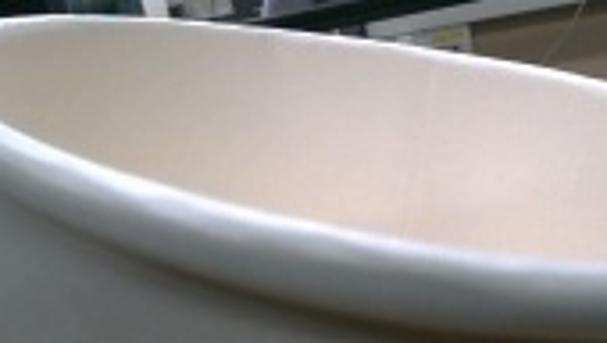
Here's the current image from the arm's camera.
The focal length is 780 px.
how far behind pixel (x=183, y=316), depth-wise, is pixel (x=512, y=119)?
A. 2.5 in
B. 1.2 in
C. 0.6 in
D. 5.0 in

A.

For pixel (x=523, y=341) and pixel (x=515, y=1), which is farther from the camera?
A. pixel (x=515, y=1)
B. pixel (x=523, y=341)

A.

pixel (x=340, y=123) further from lens than pixel (x=526, y=33)
A. Yes
B. No

B.

Checking: how far is pixel (x=605, y=48) from my camera right now?
A. 15.8 in
B. 24.7 in
C. 38.7 in
D. 60.6 in

D.

need distance pixel (x=512, y=119) to pixel (x=605, y=48)
A. 111.0 in
B. 61.1 in

B.

